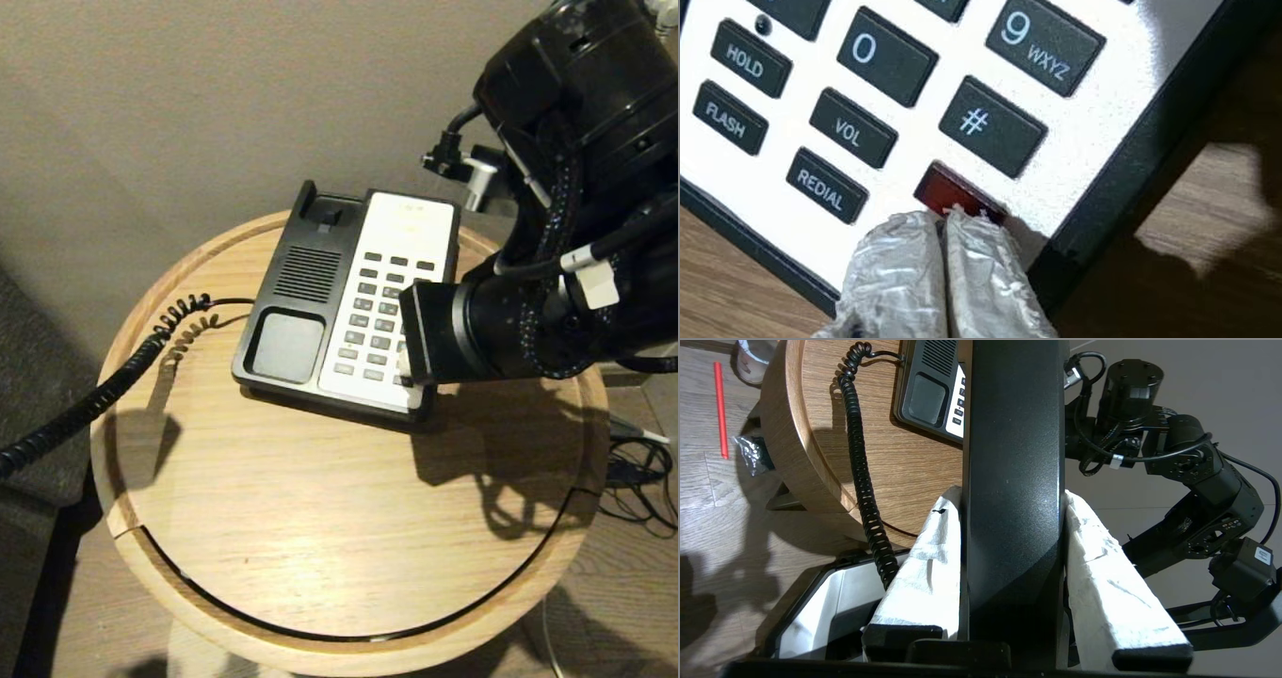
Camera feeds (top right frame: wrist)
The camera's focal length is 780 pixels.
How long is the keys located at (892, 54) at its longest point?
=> 0.5 inches.
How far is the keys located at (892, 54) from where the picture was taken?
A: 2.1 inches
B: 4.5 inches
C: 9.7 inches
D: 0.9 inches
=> B
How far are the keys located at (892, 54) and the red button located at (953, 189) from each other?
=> 0.9 inches.
